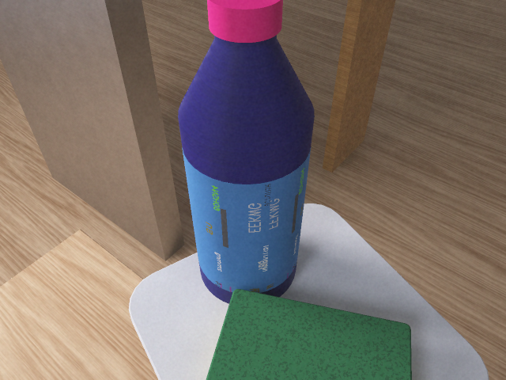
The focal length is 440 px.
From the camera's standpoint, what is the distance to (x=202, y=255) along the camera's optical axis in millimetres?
262

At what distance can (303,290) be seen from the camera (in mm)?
285

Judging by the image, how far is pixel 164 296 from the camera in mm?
282

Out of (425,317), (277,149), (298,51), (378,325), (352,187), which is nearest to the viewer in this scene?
(277,149)

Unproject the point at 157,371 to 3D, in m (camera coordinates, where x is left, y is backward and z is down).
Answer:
(0.053, -0.248, 0.102)

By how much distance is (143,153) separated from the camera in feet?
4.03

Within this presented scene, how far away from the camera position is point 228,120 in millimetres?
185

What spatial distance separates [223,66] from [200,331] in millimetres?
161

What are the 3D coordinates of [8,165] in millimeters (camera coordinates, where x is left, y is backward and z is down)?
(1073, -1935, -106)

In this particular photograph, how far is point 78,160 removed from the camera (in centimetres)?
155.7

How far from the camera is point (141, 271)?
1547 millimetres

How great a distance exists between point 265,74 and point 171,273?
0.16 m

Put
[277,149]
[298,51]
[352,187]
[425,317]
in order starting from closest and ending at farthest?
1. [277,149]
2. [425,317]
3. [352,187]
4. [298,51]

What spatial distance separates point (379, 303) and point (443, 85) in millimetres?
2409

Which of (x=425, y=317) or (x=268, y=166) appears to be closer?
(x=268, y=166)

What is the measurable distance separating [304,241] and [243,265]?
80 millimetres

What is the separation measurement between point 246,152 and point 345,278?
143mm

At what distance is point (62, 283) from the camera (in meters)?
0.61

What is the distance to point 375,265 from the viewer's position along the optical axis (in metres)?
0.30

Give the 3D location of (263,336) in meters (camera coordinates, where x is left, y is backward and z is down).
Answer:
(-0.006, -0.236, 0.079)

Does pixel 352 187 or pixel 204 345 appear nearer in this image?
pixel 204 345

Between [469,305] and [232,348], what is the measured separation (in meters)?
1.45
